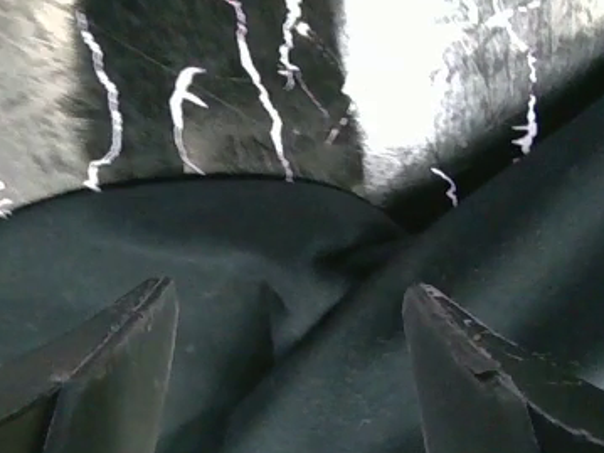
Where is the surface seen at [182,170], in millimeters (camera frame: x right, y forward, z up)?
(-29, 159, 14)

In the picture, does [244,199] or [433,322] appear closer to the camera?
[433,322]

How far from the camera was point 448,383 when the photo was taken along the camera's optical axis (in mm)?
114

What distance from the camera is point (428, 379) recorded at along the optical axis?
13.1 centimetres

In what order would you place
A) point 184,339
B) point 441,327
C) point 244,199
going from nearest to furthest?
point 441,327 → point 244,199 → point 184,339

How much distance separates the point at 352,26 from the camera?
0.142 metres

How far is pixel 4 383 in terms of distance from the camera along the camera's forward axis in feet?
0.277

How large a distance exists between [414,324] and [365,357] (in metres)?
0.024

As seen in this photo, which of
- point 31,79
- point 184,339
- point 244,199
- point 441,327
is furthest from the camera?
point 184,339

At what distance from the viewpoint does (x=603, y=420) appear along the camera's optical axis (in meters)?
0.073

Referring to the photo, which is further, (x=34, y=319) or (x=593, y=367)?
(x=34, y=319)

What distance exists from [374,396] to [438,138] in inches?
2.61

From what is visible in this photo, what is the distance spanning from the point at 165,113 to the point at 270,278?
0.052m

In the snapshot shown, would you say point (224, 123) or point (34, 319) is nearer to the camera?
point (224, 123)

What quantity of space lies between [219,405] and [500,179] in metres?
0.106

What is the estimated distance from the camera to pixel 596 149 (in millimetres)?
146

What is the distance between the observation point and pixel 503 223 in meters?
0.153

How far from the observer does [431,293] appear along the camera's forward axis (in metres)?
0.135

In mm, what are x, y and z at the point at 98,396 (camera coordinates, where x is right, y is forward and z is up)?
(-29, 93, -24)

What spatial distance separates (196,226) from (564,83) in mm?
97

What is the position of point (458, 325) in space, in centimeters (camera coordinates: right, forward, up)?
(2.7, 11.4, -1.7)

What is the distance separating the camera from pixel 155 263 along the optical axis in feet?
0.570
